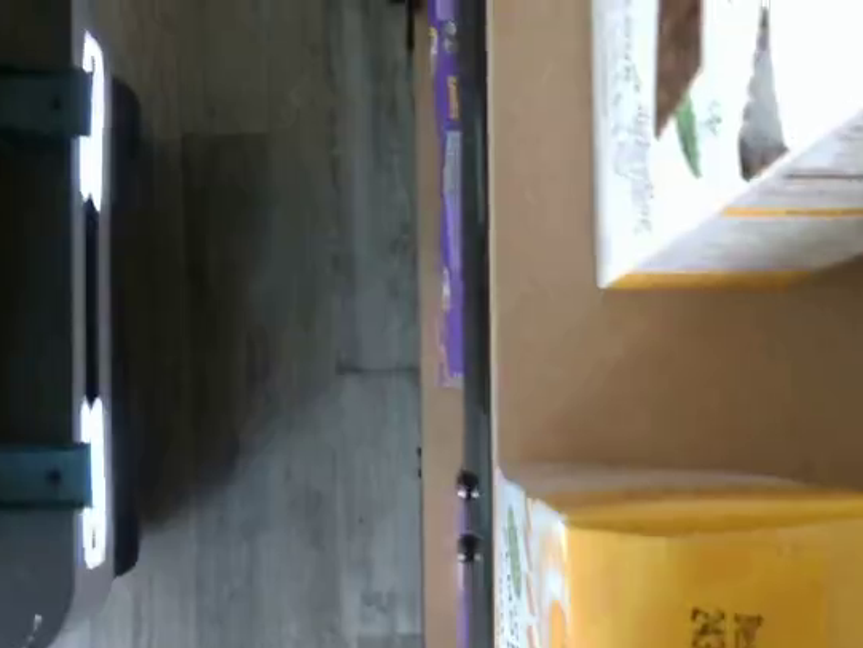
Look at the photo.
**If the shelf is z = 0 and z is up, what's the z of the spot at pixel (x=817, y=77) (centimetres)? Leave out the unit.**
14.0

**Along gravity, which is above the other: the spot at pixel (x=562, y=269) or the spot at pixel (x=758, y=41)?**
spot at pixel (x=758, y=41)

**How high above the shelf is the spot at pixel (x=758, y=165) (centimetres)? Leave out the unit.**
11.7

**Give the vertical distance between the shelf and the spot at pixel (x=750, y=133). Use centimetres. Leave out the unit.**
11.7

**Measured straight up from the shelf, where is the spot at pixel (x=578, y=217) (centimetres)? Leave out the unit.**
0.0

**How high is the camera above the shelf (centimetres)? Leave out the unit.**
26.0

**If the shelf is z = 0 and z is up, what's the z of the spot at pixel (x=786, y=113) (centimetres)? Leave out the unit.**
13.0

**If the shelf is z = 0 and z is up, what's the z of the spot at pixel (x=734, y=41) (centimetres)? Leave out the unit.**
11.3

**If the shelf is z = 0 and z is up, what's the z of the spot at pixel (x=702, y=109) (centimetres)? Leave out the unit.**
9.6

